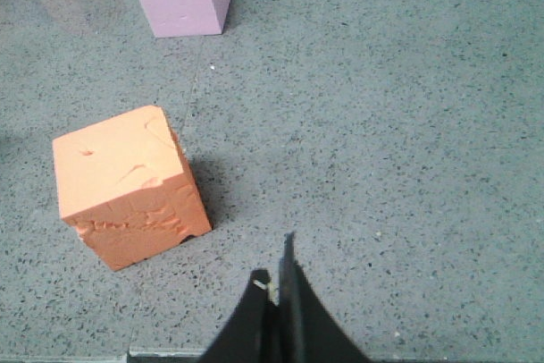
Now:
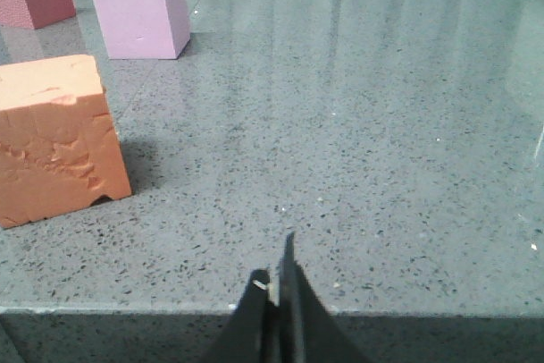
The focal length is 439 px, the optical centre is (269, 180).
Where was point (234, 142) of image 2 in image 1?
[293, 158]
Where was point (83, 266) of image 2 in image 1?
[187, 311]
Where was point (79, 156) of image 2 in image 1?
[167, 216]
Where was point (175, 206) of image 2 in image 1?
[250, 242]
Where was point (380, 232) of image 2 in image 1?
[434, 273]
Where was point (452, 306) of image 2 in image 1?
[495, 355]
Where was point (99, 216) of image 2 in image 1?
[189, 255]
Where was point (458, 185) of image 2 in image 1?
[510, 212]
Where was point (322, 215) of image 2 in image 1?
[382, 253]
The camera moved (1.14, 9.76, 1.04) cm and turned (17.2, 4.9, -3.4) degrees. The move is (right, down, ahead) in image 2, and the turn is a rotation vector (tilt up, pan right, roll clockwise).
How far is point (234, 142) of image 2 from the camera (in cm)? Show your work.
Match in image 1: (293, 158)
Lens distortion: small
Without the rotation = (293, 158) rotated by (-17.2, -4.9, 3.4) degrees = (253, 292)
Disparity in y = 292 - 142 = 150 px
Pixels from centre = 292 - 180 = 112 px
Depth = (focal length * move down - pixels from centre * move ahead) / disparity = (439 * 9.76 - 112 * 1.04) / 150 = (4284.64 - 116.48) / 150 = 4168.16 / 150 = 27.8 cm
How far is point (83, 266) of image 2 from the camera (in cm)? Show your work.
Match in image 1: (187, 311)
Lens distortion: small
Without the rotation = (187, 311) rotated by (-17.2, -4.9, 3.4) degrees = (118, 472)
Disparity in y = 472 - 266 = 206 px
Pixels from centre = 472 - 180 = 292 px
Depth = (focal length * move down - pixels from centre * move ahead) / disparity = (439 * 9.76 - 292 * 1.04) / 206 = (4284.64 - 303.68) / 206 = 3980.96 / 206 = 19.3 cm
